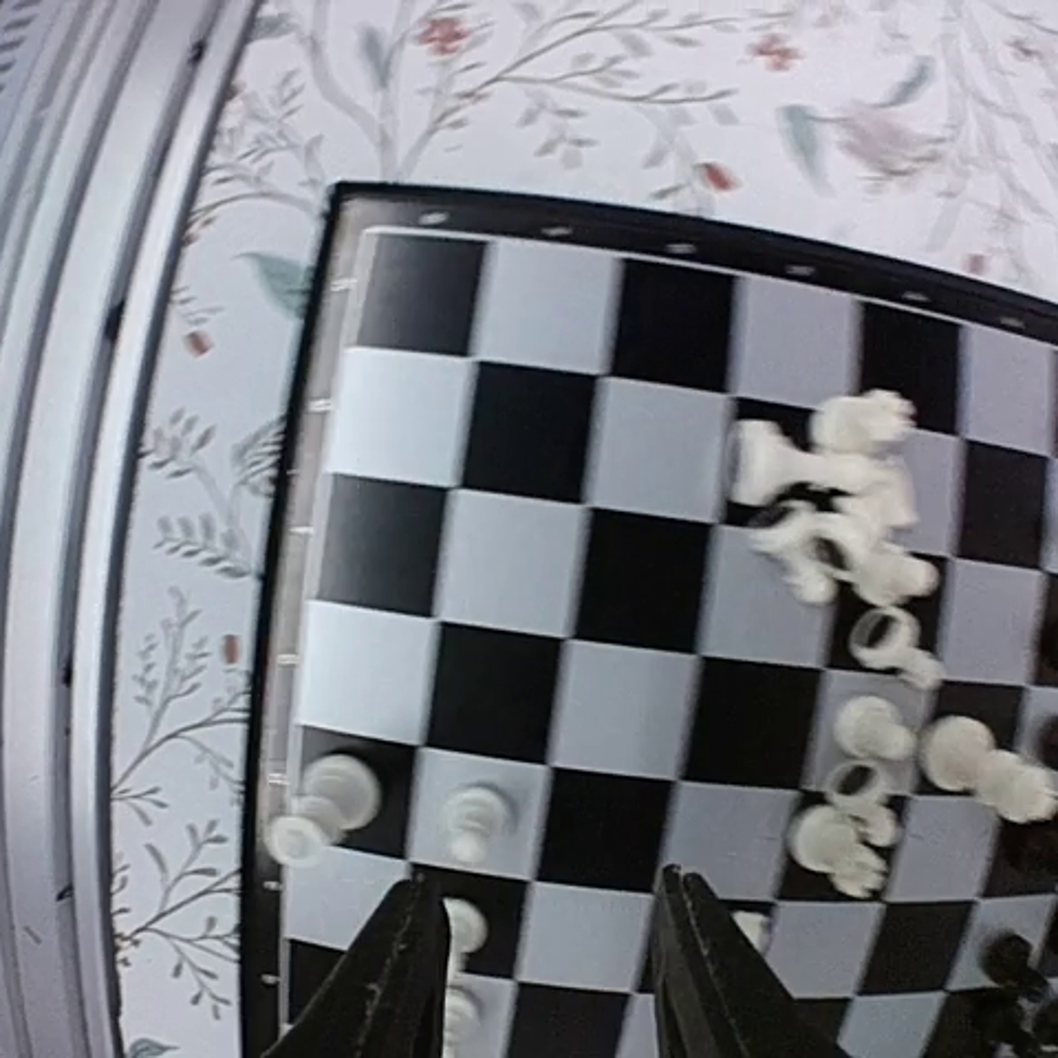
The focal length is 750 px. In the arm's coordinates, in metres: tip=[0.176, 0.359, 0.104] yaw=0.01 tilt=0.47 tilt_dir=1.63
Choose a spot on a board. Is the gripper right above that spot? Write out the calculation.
Board: at (545, 618)
Going straight down, the gripper lands at: (553, 751)
Gap right in the image ~ -0.002 m
Gap up in the image ~ 0.032 m
Image right, in the arm's axes = (cos(yaw), sin(yaw)) = (cos(0.01), sin(0.01)) = (1.000, 0.010)
Image up, in the arm's axes = (-sin(yaw), cos(yaw)) = (-0.010, 1.000)
Move = gap right * image right + gap up * image up = -0.002 * (1.000, 0.010) + 0.032 * (-0.010, 1.000) = (-0.002, 0.032) m
New position = tip + move = (0.176, 0.359) + (-0.002, 0.032) = (0.174, 0.391) m
Distance to move = sqrt((-0.002)**2 + 0.032**2) = 0.032 m
Lined up (within 0.02 m)? 0.032 >= 0.02, so no
